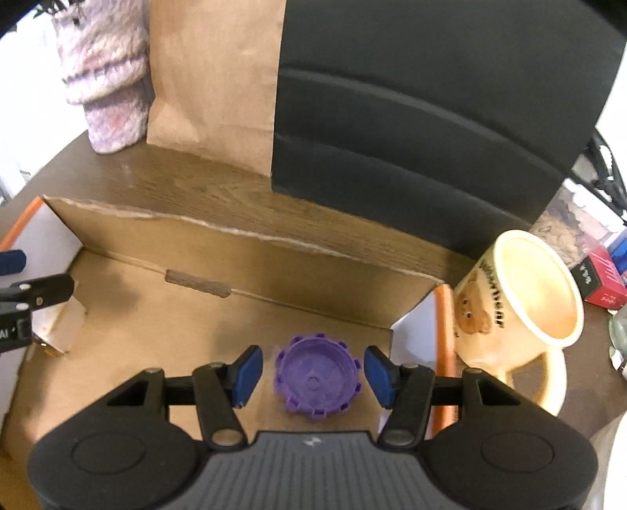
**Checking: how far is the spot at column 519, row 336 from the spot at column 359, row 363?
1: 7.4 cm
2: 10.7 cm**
2: 10.7 cm

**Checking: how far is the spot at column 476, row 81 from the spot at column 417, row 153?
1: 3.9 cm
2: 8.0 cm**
2: 8.0 cm

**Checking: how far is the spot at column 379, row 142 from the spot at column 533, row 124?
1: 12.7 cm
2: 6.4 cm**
1: 12.7 cm

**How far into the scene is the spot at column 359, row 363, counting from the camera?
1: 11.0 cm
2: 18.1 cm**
2: 18.1 cm

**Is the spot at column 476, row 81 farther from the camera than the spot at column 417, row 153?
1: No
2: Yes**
1: No

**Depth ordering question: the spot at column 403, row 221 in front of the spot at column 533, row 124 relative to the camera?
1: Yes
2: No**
2: No

